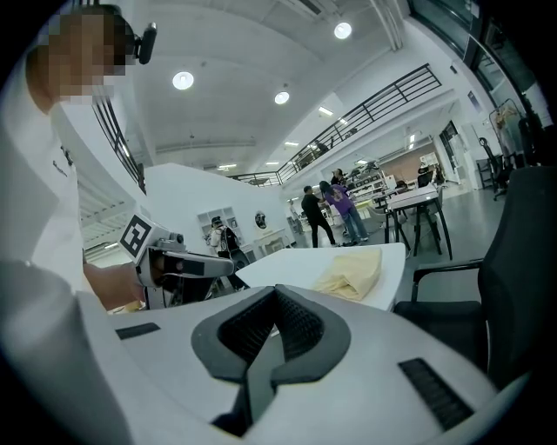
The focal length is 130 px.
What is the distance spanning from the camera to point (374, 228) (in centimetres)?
296.3

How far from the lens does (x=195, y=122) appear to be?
4.289 metres

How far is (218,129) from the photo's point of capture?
5225 mm

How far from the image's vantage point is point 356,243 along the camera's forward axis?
2334 mm

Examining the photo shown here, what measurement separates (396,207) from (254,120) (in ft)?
21.147

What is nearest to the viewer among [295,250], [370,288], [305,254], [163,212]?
[370,288]

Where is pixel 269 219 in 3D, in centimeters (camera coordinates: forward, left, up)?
(442.7, 23.6, 0.7)

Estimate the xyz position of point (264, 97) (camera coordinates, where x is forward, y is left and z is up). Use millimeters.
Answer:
(3975, 466, 4689)

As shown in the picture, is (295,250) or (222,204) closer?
(295,250)

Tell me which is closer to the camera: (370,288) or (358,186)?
(370,288)

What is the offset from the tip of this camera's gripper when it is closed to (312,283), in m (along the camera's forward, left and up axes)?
(0.445, -0.173, -0.238)

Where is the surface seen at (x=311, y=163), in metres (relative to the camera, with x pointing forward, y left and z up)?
(5.225, -1.469, 2.364)

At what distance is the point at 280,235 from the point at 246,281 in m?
3.504

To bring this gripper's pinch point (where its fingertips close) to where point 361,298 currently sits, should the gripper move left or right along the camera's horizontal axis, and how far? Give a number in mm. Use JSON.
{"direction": "right", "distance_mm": 278}

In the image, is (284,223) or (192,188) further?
(284,223)

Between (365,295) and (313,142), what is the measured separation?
23.262ft

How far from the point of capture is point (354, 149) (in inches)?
149.20

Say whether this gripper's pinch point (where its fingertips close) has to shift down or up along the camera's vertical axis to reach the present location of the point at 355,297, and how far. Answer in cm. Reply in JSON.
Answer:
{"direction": "down", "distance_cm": 20.0}

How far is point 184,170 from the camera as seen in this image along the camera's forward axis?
3118 mm

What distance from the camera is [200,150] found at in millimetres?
6061

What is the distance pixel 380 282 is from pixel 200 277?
0.533 metres

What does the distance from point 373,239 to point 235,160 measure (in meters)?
8.864

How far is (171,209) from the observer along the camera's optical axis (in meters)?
2.641

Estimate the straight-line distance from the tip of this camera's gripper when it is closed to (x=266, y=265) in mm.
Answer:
1037

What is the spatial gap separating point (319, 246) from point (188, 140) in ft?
23.899

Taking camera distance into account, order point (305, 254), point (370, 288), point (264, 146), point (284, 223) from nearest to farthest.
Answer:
point (370, 288)
point (305, 254)
point (284, 223)
point (264, 146)

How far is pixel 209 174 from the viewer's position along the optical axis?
3.561 metres
